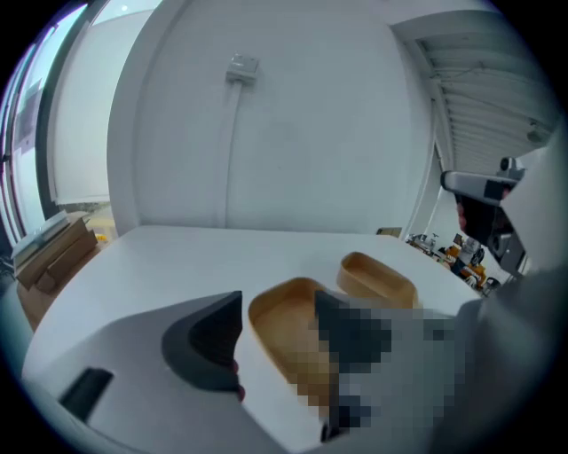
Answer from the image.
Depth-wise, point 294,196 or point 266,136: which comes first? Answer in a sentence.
Of the two, point 294,196 and point 266,136, the one nearest the camera is point 266,136.
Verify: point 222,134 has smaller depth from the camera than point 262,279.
No
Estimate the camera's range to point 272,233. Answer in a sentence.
The camera is separated from point 272,233 by 17.4 inches.
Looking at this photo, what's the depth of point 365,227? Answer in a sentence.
Point 365,227 sits 31.4 inches from the camera.
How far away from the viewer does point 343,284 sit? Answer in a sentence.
Point 343,284 appears at a camera distance of 9.1 inches.
